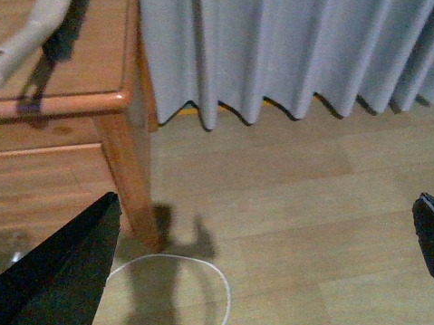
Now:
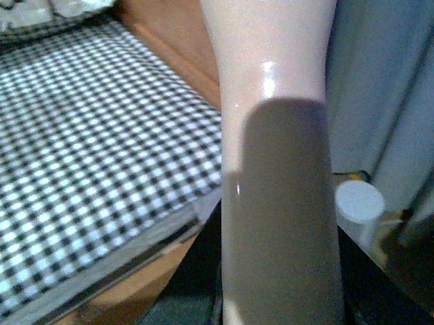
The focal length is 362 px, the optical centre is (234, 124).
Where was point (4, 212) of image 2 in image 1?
out of view
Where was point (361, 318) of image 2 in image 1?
on the gripper
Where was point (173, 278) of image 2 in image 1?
on the gripper
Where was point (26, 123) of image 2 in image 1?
out of view
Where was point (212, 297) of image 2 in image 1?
on the gripper
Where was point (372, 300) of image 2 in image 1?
on the gripper
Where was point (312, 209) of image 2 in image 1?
on the gripper
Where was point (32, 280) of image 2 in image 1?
out of view
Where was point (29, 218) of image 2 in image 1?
out of view
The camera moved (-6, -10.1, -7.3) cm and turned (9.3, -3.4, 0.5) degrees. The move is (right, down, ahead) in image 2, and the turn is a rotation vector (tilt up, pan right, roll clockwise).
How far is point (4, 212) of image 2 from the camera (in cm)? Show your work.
Match in image 1: out of view, so can't triangulate
Depth ≈ 47.2 cm
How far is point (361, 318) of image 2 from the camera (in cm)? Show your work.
Match in image 1: it moves with the camera, so can't triangulate
Depth ≈ 6.3 cm
